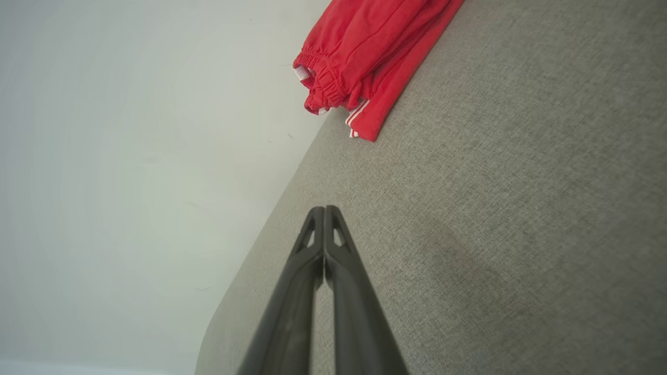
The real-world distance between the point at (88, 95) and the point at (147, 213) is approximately 0.245 meters.
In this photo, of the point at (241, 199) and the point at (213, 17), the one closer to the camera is the point at (213, 17).
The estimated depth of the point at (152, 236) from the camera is 0.575 meters.
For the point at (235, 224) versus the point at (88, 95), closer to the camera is the point at (88, 95).
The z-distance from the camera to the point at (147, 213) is 0.549 meters.
